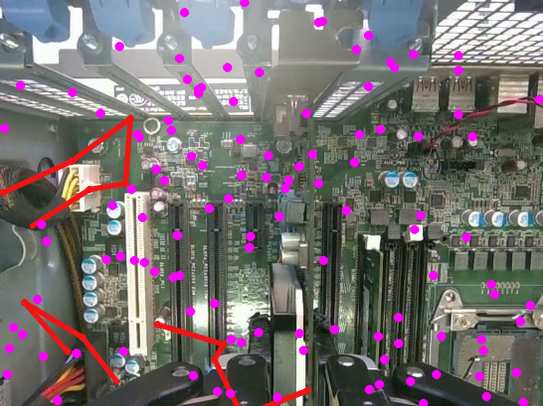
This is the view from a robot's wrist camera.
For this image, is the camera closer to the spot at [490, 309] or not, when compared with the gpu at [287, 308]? no
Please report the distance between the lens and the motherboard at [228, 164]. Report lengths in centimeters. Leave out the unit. 20.9
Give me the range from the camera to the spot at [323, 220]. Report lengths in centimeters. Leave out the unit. 21.1
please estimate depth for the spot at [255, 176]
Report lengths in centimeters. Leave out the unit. 20.9
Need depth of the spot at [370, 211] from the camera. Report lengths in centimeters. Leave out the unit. 21.0
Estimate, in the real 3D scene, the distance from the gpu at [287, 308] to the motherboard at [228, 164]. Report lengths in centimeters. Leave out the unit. 10.0
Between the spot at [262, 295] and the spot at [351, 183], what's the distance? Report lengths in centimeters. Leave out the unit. 7.8
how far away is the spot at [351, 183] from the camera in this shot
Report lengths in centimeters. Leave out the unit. 21.0
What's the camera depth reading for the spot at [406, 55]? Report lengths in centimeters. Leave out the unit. 9.9
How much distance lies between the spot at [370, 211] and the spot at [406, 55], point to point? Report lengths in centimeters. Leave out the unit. 12.0
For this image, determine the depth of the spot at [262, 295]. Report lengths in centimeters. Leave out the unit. 21.5
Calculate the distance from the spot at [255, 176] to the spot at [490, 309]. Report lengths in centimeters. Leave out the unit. 15.0
